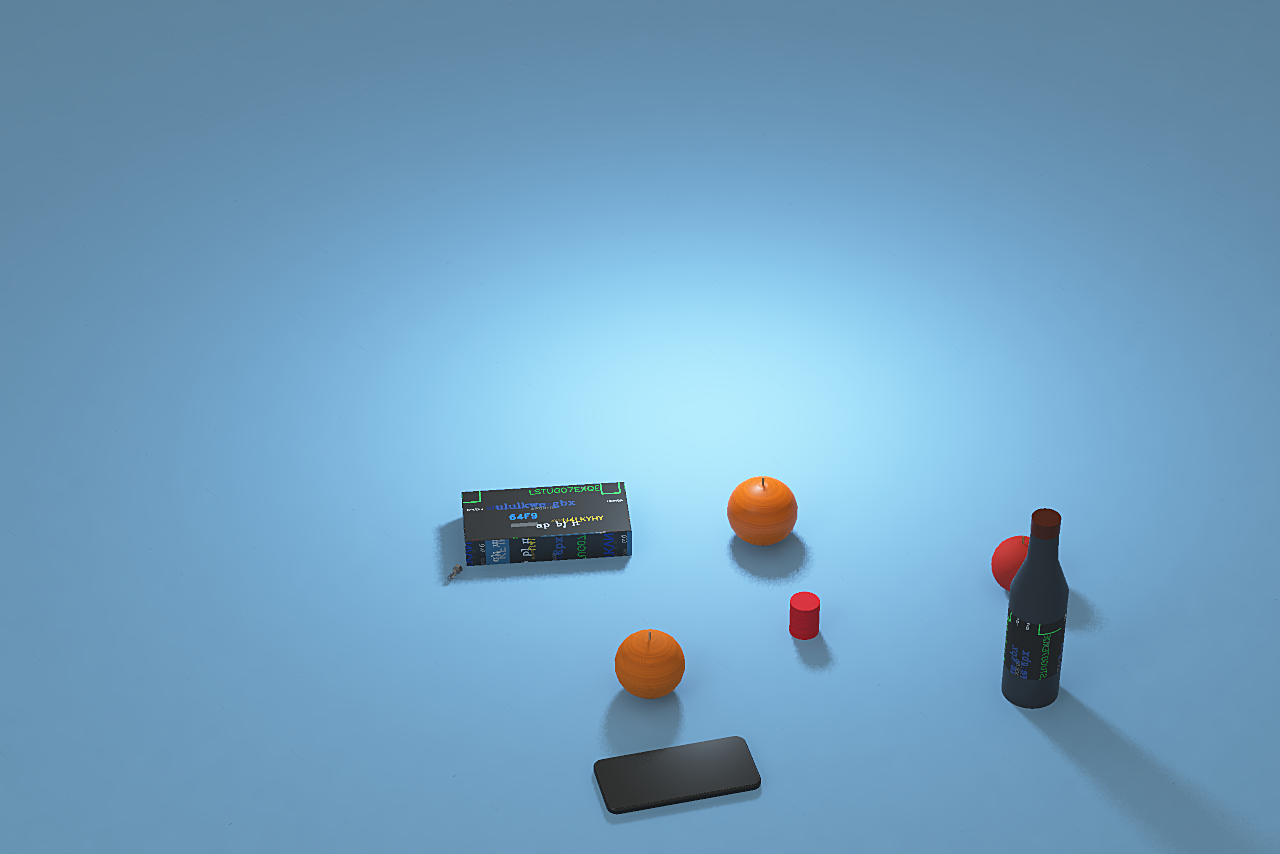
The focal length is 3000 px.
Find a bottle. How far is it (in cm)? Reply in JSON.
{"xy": [1036, 619], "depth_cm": 307.1}
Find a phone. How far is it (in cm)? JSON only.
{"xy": [676, 775], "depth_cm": 305.2}
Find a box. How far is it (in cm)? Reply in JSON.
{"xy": [546, 524], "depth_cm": 333.9}
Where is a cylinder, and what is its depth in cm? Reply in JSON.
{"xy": [804, 615], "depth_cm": 321.3}
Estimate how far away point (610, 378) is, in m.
3.626
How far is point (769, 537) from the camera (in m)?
3.331
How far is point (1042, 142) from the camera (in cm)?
406.4
